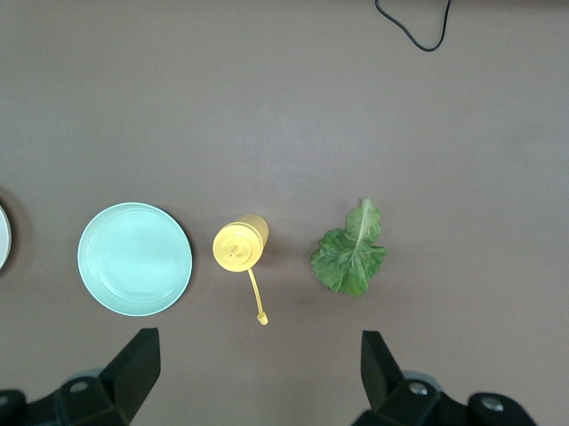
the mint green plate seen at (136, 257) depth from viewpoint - 60 centimeters
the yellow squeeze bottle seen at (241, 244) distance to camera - 43 centimeters
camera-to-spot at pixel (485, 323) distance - 61 centimeters
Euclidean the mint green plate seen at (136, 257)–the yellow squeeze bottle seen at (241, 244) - 27 centimeters
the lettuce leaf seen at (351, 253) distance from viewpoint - 58 centimeters
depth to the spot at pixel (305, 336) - 61 centimeters
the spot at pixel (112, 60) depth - 59 centimeters
